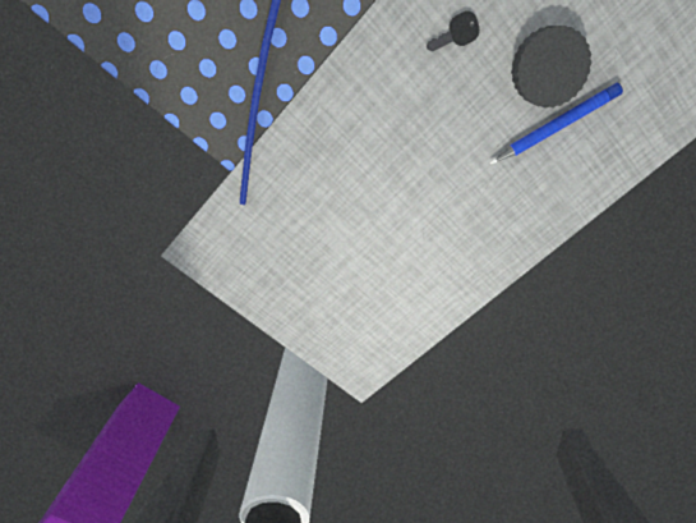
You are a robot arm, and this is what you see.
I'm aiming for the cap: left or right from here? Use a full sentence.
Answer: Horizontally, the cap is offset from the gripper to the right.
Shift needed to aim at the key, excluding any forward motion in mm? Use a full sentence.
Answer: Getting the TCP in line with the key takes 58 millimetres to the right and 94 millimetres up.
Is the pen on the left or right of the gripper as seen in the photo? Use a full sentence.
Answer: To bring the tool in line with the pen, nudge it right.
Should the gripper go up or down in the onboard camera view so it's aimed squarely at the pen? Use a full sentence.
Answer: For pointing at the pen, the required shift in the wrist image is up.
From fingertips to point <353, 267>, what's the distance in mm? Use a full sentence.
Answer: The Euclidean distance from the gripper fingertips to point <353, 267> is 333 millimetres.
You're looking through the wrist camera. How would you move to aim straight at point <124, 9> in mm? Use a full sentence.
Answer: Relative to where the gripper currently aims, point <124, 9> lies 190 millimetres to the left and 109 millimetres up.
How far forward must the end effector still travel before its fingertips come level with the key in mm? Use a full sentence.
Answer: For the fingertips to be even with the key, the arm must advance 317 millimetres.
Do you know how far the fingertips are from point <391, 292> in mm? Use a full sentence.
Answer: Measured from the fingertips, point <391, 292> is 341 millimetres away.
